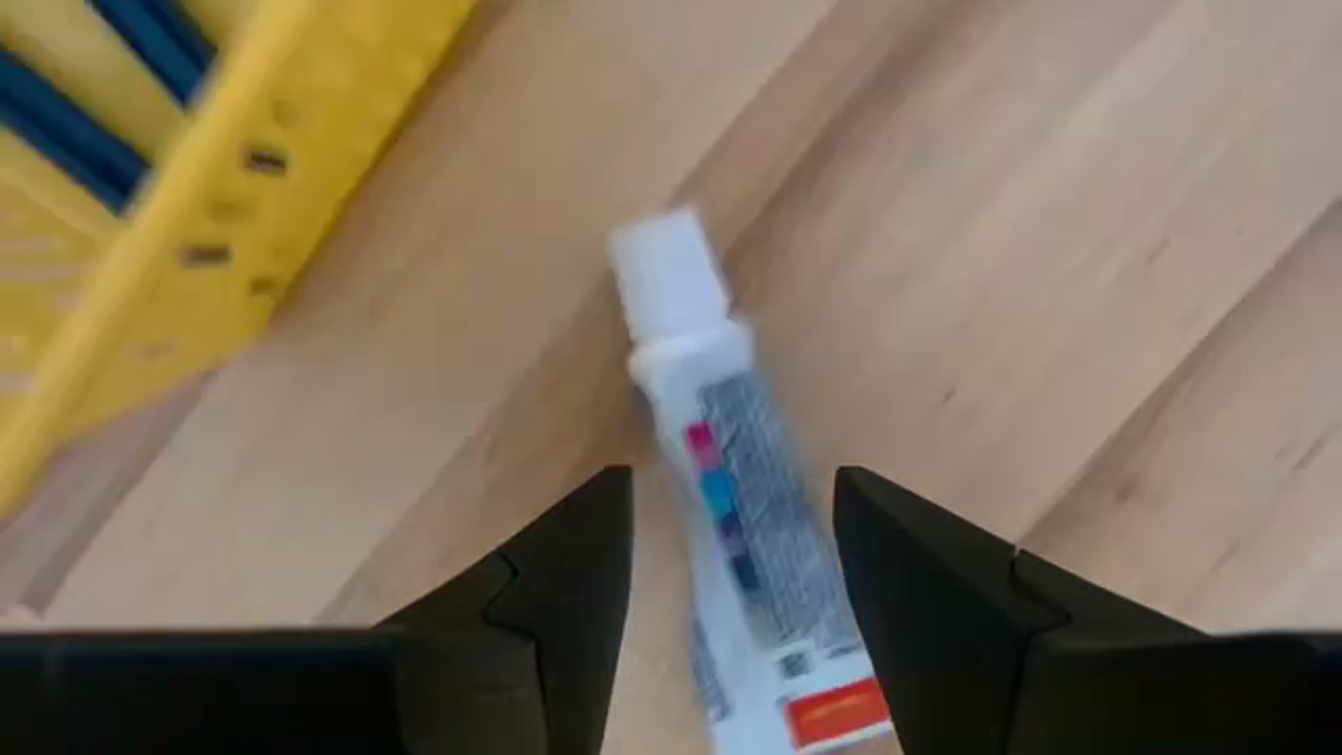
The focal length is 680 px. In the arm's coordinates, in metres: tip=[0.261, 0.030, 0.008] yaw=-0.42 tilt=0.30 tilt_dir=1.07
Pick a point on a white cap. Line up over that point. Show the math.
White cap: at (674, 290)
Where the gripper would land: (739, 502)
Error right in the image ≈ -0.011 m
Error up in the image ≈ 0.034 m
Image right, in the arm's axes = (cos(yaw), sin(yaw)) = (cos(-0.42), sin(-0.42)) = (0.913, -0.408)
Image up, in the arm's axes = (-sin(yaw), cos(yaw)) = (0.408, 0.913)
Move = error right × image right + error up × image up = -0.011 × (0.913, -0.408) + 0.034 × (0.408, 0.913) = (0.004, 0.036) m
Goal = tip + move = (0.261, 0.030) + (0.004, 0.036) = (0.265, 0.066) m
Length of the move = √(0.004² + 0.036²) = 0.036 m
Lined up before moving (within 0.02 m)? 0.036 ≥ 0.02, so no
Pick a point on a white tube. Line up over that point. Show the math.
White tube: at (789, 693)
Where the gripper would land: (739, 502)
Error right in the image ≈ 0.011 m
Error up in the image ≈ -0.039 m
Image right, in the arm's axes = (cos(yaw), sin(yaw)) = (cos(-0.42), sin(-0.42)) = (0.913, -0.408)
Image up, in the arm's axes = (-sin(yaw), cos(yaw)) = (0.408, 0.913)
Move = error right × image right + error up × image up = 0.011 × (0.913, -0.408) + (-0.039) × (0.408, 0.913) = (-0.006, -0.040) m
Goal = tip + move = (0.261, 0.030) + (-0.006, -0.040) = (0.255, -0.010) m
Length of the move = √((-0.006)² + (-0.040)²) = 0.040 m
Lined up before moving (within 0.02 m)? 0.040 ≥ 0.02, so no
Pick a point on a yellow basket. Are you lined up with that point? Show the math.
Yellow basket: at (141, 292)
Where the gripper would land: (739, 502)
Error right in the image ≈ -0.069 m
Error up in the image ≈ 0.030 m
Image right, in the arm's axes = (cos(yaw), sin(yaw)) = (cos(-0.42), sin(-0.42)) = (0.913, -0.408)
Image up, in the arm's axes = (-sin(yaw), cos(yaw)) = (0.408, 0.913)
Move = error right × image right + error up × image up = -0.069 × (0.913, -0.408) + 0.030 × (0.408, 0.913) = (-0.051, 0.056) m
Goal = tip + move = (0.261, 0.030) + (-0.051, 0.056) = (0.210, 0.086) m
Length of the move = √((-0.051)² + 0.056²) = 0.076 m
Lined up (within 0.02 m)? 0.076 ≥ 0.02, so no
